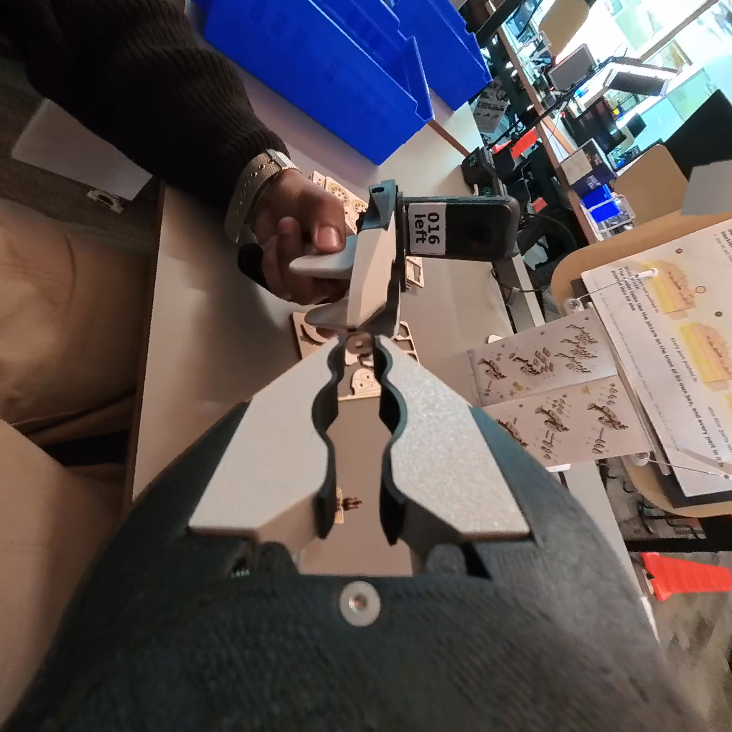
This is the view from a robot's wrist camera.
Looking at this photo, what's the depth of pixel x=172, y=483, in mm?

roughly 71 mm

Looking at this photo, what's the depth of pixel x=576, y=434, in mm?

roughly 407 mm

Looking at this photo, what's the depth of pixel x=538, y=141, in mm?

roughly 2916 mm

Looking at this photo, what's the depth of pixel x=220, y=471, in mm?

roughly 74 mm

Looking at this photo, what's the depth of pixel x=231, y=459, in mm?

roughly 77 mm

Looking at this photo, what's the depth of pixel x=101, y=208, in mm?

roughly 952 mm

